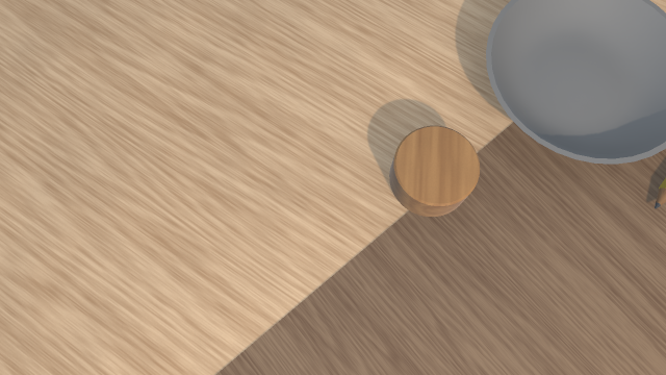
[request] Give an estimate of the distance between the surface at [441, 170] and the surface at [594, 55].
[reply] approximately 130 mm
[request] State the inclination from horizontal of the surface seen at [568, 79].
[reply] approximately 0°
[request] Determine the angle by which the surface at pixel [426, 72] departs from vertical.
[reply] approximately 90°
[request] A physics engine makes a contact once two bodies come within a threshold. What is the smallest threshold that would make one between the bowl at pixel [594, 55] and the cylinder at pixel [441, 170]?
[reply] approximately 26 mm
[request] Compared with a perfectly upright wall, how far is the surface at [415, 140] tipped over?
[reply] approximately 90°
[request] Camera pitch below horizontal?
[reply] approximately 72°
